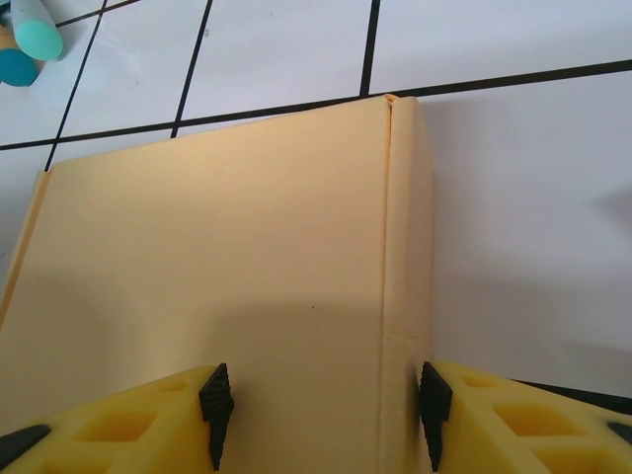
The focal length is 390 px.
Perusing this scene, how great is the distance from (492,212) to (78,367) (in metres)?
0.143

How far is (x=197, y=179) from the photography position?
0.125m

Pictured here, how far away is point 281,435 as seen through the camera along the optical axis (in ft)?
0.299

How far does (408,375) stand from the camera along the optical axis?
89 mm

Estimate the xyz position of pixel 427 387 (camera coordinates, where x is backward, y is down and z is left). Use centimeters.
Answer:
(-8.9, 3.4, -2.6)

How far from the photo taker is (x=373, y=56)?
160mm

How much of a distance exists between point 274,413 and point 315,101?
0.125 meters

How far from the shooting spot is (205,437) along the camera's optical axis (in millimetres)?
77

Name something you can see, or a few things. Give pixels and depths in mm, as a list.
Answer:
- narrow side strip (408,247): 97 mm

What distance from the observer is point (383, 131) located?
104 millimetres

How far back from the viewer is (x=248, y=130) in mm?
123

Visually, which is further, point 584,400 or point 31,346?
point 31,346

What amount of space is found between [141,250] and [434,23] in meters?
0.139

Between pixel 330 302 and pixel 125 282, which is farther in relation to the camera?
pixel 125 282

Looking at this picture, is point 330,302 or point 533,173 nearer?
point 330,302

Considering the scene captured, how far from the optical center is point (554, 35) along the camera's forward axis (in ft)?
0.432

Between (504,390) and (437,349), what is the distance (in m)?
0.045

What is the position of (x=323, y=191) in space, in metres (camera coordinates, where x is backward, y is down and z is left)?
(-0.105, -0.013, -0.002)
